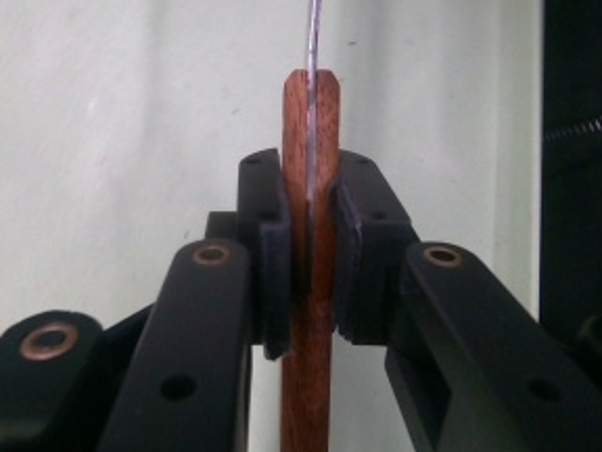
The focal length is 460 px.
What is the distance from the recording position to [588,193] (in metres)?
0.179

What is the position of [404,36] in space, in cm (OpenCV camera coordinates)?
(4.1, -7.5, 18.3)

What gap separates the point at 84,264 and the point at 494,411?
136mm

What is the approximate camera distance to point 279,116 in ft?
0.556

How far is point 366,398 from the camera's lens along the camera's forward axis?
15.2 cm

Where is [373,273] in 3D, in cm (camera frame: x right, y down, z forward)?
(1.2, 0.8, 8.0)

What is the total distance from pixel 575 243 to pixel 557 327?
33mm

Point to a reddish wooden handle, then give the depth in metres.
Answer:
(310, 398), 0.092 metres

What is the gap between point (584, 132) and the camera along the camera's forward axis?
0.179 metres

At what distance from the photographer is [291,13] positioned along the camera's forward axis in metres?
0.179

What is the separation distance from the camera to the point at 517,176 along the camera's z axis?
17.3 cm

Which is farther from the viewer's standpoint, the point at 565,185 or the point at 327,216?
the point at 565,185

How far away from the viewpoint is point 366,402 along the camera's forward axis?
0.497 feet

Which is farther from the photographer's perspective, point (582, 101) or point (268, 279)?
point (582, 101)

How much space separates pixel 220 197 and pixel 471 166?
0.310 ft

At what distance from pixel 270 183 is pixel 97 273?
3.50 inches

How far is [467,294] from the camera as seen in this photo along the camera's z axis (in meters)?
0.069

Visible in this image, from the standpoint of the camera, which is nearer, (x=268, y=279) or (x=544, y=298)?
(x=268, y=279)
